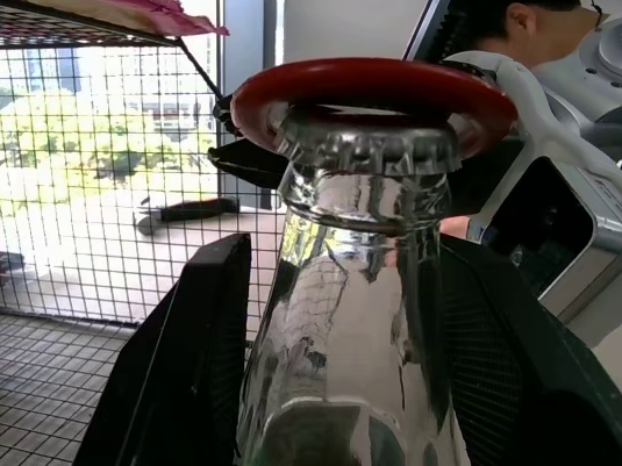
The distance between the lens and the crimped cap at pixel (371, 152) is 0.072 meters.
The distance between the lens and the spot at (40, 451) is 0.226 meters.
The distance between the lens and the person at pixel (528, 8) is 0.848 meters.
